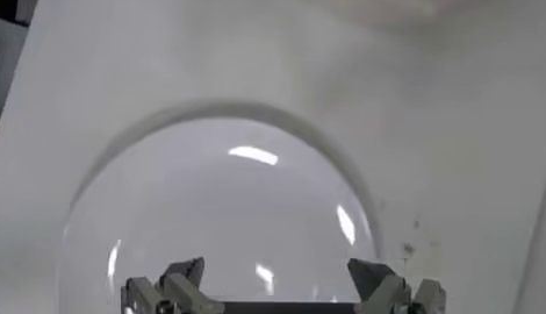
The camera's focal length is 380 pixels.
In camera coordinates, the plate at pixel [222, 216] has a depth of 388 millimeters.
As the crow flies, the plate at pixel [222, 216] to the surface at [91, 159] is 142 millimeters.
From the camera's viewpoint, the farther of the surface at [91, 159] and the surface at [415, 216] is the surface at [415, 216].
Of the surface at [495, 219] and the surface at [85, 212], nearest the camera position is the surface at [85, 212].
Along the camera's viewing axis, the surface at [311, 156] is 389 millimeters out.
